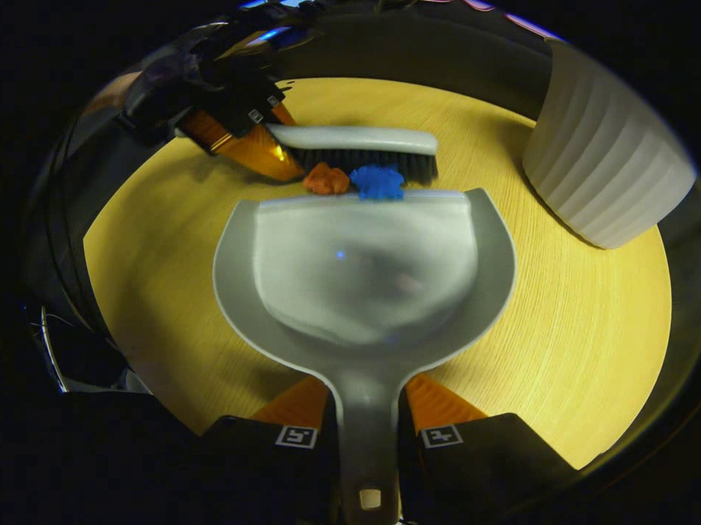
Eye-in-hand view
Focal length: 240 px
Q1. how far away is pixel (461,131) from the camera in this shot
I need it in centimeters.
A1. Looking through the camera, pixel (461,131) is about 25.3 cm away.

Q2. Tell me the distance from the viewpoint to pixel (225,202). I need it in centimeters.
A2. The distance from the camera to pixel (225,202) comes out to 23.1 cm.

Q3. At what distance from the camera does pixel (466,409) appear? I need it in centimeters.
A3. The estimated depth of pixel (466,409) from the camera is 7.7 cm.

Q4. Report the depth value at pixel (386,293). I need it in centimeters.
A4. The camera sees pixel (386,293) at a depth of 16.4 cm.

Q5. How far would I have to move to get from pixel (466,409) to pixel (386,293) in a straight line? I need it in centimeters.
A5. A string stretched from pixel (466,409) to pixel (386,293) would measure 10.4 cm.

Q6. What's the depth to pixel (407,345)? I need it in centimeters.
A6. Pixel (407,345) is at a depth of 14.5 cm.

